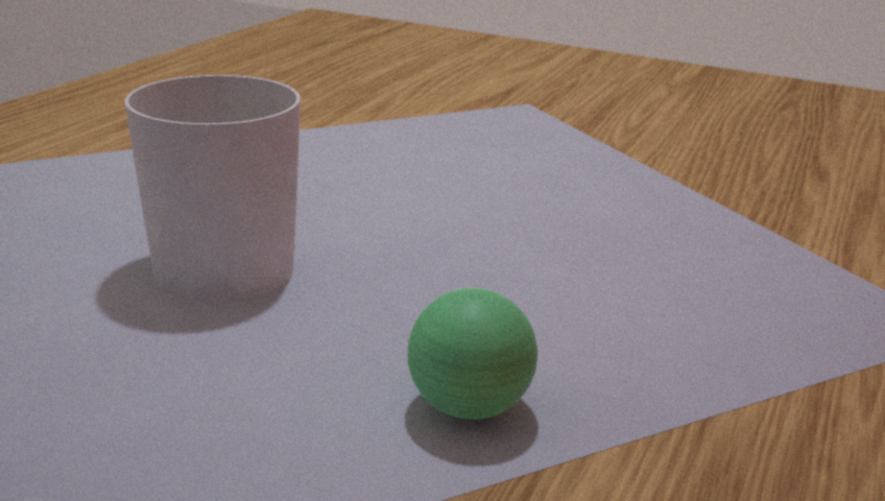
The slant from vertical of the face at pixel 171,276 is 4 deg.
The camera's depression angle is 25 deg.
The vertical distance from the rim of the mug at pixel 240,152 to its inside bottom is 9.7 cm.
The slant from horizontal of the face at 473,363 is 65 deg.
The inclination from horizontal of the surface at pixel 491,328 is 37 deg.
